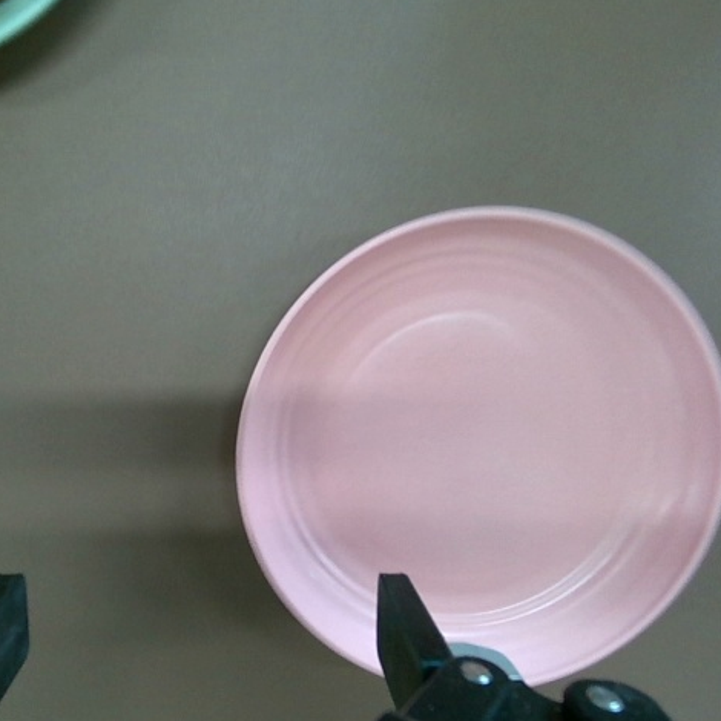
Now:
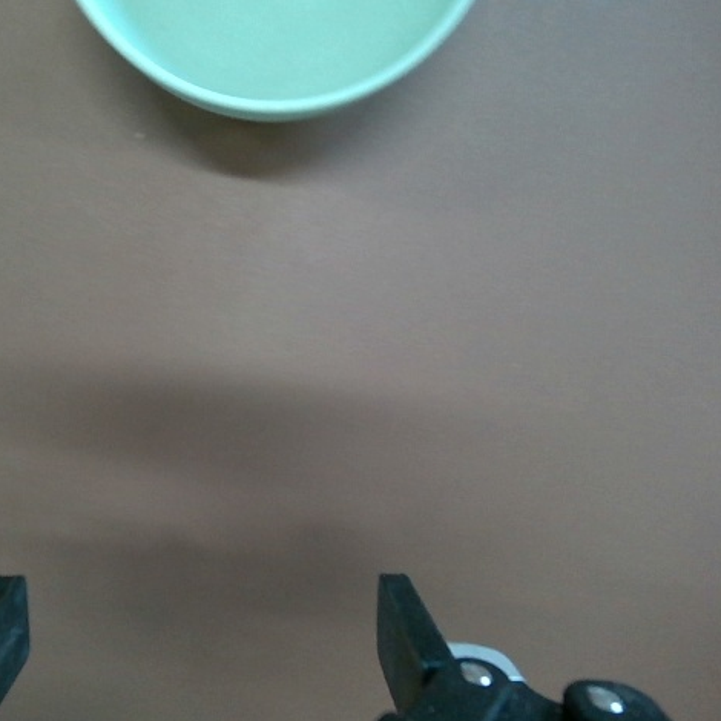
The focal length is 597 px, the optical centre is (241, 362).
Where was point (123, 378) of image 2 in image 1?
[662, 189]
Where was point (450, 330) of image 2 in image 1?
out of view
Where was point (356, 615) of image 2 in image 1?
out of view
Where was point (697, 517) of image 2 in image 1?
out of view
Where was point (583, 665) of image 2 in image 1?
out of view
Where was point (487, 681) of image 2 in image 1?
on the gripper
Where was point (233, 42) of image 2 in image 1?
out of view
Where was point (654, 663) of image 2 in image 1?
out of view
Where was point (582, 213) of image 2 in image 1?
out of view
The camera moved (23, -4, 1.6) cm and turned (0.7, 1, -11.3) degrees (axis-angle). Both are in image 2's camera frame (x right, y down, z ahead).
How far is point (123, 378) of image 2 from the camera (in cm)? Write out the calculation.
Same point in image 1: (662, 189)
Lens distortion: small
Corrected for the turn = (662, 189) rotated by (-0.7, -1, 11.3) degrees = (670, 282)
Parallax in x = 670 - 123 = 547 px
Pixels from centre = 670 - 241 = 429 px
Depth = (focal length * move right - pixels from centre * move ahead) / parallax = (597 * 23 - 429 * 1.6) / 547 = (13731 - 686.4) / 547 = 13044.6 / 547 = 23.8 cm
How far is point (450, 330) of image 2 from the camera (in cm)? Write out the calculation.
Same point in image 1: out of view, so can't triangulate
Estimated depth: about 23.4 cm
